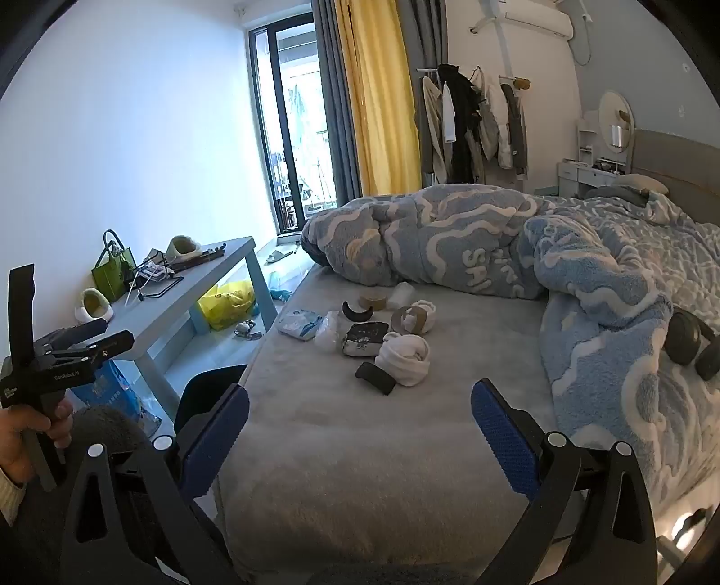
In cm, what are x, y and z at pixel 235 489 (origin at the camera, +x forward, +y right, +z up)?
(20.8, -12.3, -18.4)

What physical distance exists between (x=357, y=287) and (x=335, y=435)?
0.343 meters

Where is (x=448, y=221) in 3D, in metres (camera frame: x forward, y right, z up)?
(0.512, 0.177, 0.163)

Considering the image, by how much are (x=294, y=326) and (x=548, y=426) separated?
370 mm

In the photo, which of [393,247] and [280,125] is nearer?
[393,247]

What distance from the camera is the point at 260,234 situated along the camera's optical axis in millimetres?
2218

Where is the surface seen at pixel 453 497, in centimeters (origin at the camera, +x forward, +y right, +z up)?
(18.6, 8.2, -16.7)

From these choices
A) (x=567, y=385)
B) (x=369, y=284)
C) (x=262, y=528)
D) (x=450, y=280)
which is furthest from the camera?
(x=369, y=284)

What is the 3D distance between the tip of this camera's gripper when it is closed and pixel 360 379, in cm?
20.3

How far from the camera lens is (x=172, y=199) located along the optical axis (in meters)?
1.151

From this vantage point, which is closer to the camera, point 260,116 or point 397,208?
point 397,208

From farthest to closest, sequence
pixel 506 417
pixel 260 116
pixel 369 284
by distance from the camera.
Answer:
1. pixel 260 116
2. pixel 369 284
3. pixel 506 417

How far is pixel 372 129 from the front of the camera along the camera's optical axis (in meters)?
1.760

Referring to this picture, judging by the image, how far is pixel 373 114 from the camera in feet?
5.554

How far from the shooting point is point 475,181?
1.769 metres

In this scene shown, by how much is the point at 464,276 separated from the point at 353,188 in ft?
5.767

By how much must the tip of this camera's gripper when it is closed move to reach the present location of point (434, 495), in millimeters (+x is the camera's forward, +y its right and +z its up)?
(61, 64, -130)

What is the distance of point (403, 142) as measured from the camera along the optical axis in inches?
71.48

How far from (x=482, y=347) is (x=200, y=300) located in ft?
4.472

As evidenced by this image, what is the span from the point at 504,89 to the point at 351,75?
1151 mm

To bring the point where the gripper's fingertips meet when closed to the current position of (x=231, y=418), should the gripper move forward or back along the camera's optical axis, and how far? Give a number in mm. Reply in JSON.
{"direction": "back", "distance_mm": 44}

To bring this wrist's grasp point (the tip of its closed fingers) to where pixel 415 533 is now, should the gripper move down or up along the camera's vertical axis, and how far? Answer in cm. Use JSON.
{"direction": "down", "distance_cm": 15.1}

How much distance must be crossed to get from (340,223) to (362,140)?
1.696 m

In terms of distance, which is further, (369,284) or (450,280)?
(369,284)

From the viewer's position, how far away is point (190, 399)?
56.0 centimetres

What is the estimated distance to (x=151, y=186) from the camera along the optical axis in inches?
38.71

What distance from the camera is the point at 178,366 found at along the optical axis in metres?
1.095
